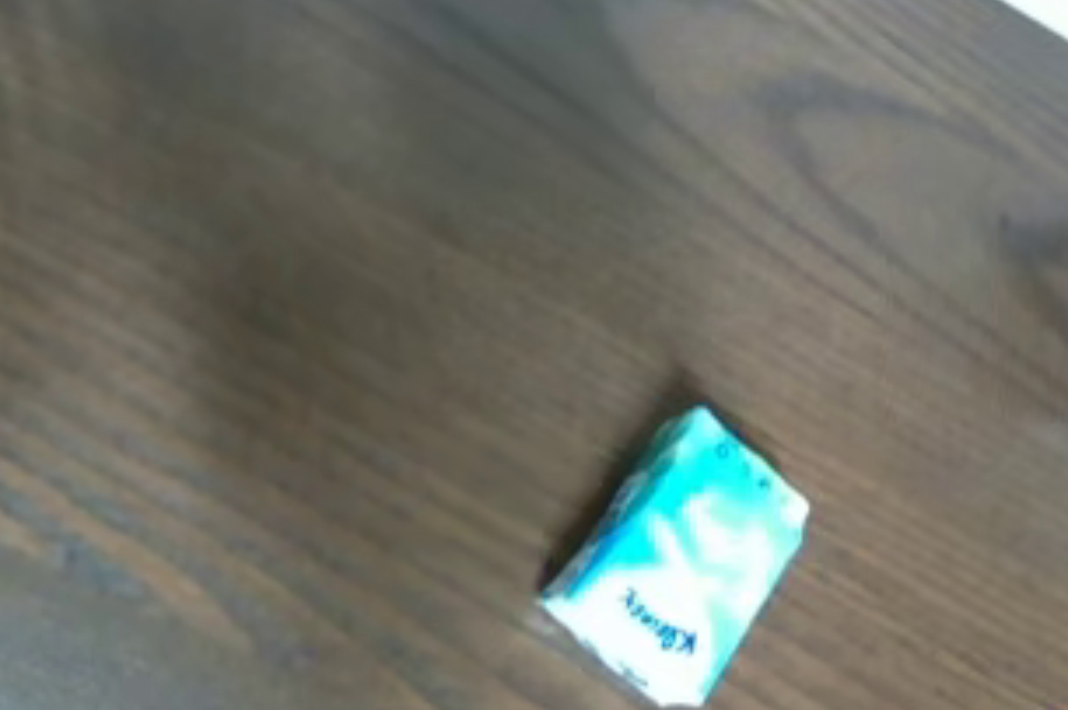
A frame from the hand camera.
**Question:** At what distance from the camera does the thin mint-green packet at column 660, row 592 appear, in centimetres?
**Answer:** 32.8 cm

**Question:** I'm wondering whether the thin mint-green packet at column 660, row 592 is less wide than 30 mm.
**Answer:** no

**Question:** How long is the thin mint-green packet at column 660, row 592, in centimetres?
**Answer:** 7.6 cm

